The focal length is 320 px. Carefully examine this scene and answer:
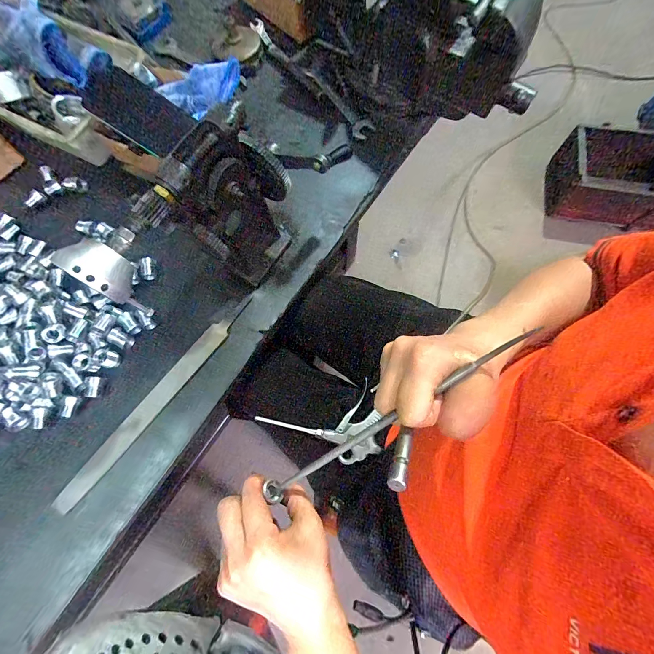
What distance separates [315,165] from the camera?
33.7cm

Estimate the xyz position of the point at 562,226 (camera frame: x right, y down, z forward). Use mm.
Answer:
(801, -344, 1105)

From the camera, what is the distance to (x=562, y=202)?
3.482 ft

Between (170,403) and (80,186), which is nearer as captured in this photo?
(170,403)

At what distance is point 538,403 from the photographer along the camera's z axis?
242mm

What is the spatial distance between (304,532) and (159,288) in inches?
12.66

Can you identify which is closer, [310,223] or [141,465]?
[141,465]

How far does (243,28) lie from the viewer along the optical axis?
52.1 centimetres

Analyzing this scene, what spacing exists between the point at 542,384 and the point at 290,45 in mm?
602

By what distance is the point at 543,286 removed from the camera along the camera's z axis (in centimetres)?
32.3

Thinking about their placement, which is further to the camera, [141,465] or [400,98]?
[400,98]

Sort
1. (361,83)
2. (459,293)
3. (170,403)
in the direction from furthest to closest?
(459,293) > (361,83) > (170,403)

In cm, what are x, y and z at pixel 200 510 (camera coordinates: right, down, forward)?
(-33.8, 49.0, 86.7)

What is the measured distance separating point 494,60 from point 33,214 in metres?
0.638

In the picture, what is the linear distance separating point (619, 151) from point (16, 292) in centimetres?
156.1

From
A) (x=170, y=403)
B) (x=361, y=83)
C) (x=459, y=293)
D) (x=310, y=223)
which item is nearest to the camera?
(x=170, y=403)

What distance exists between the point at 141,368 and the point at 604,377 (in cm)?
44.0

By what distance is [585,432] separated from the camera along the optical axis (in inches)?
7.51

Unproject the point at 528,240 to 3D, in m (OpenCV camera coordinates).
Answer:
(0.686, -0.294, 1.108)

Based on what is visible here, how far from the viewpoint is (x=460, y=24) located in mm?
363

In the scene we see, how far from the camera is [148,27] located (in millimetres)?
519

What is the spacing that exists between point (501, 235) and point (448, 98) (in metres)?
0.766

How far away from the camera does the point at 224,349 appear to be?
0.394 metres
